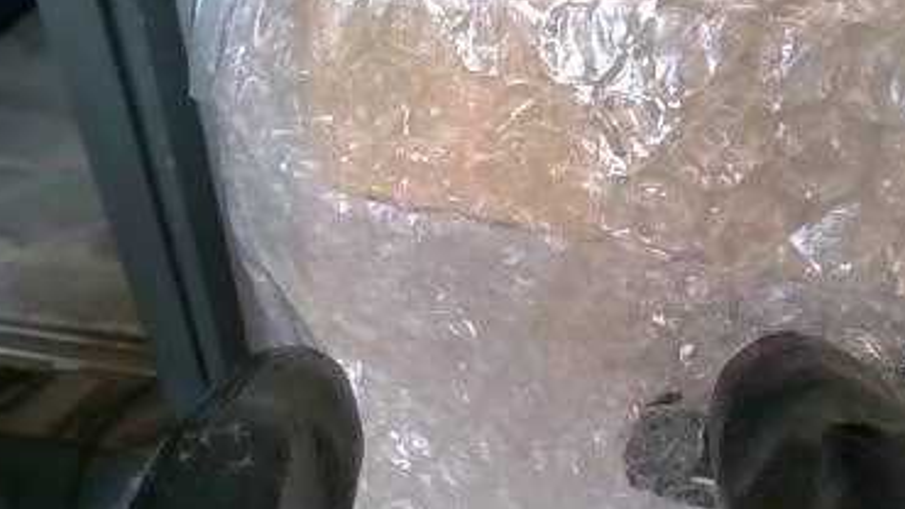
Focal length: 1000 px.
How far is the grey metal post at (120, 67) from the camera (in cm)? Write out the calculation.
True span ≈ 9.2 cm
Edge pixels: (63, 85), (183, 49)
Span in the image = sqrt((183 - 63)^2 + (85 - 49)^2) = 125 px
Distance = focal length * true span / span in the image = 1000 * 9.2 / 125 = 73.6 cm
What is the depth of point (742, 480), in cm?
9.4
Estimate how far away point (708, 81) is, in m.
0.104
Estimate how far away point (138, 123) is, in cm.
77.3
